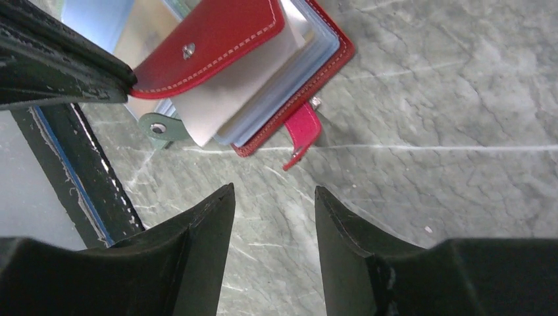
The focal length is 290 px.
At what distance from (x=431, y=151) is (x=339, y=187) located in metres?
0.057

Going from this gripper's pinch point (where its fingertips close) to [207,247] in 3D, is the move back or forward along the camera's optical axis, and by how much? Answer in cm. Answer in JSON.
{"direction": "back", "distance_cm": 5.3}

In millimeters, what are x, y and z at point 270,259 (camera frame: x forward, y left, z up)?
(225, 11, -81)

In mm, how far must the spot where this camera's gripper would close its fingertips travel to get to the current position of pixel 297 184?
47

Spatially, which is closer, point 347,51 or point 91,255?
point 91,255

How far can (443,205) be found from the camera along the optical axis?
157mm

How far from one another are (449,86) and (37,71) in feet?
0.597

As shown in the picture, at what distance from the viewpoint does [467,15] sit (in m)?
0.129

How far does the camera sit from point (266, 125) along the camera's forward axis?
183mm

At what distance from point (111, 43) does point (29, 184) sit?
0.278 m

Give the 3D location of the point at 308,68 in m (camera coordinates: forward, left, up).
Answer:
(0.156, -0.013, 0.048)

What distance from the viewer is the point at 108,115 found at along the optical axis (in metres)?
0.266

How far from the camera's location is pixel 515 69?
127mm

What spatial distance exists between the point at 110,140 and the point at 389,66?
0.849 feet

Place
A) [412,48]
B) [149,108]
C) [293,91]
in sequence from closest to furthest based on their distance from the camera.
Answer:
[412,48], [293,91], [149,108]

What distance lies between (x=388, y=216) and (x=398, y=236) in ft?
0.045

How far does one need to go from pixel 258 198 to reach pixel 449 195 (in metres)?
0.124

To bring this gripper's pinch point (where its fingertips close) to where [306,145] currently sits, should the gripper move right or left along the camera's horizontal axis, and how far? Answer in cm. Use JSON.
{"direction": "right", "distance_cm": 2.0}

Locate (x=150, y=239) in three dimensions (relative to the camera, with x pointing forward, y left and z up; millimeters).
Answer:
(78, 37, -23)

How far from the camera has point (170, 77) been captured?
136 mm

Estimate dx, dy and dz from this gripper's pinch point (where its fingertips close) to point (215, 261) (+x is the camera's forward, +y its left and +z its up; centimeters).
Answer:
(-4.3, 2.0, -2.0)

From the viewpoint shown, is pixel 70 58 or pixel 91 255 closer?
pixel 91 255

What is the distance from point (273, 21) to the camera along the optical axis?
114 millimetres

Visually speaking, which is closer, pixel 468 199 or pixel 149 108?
pixel 468 199

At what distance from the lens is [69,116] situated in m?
0.293

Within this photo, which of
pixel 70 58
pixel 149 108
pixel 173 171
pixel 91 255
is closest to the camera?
pixel 91 255

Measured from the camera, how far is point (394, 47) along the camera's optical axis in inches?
5.75
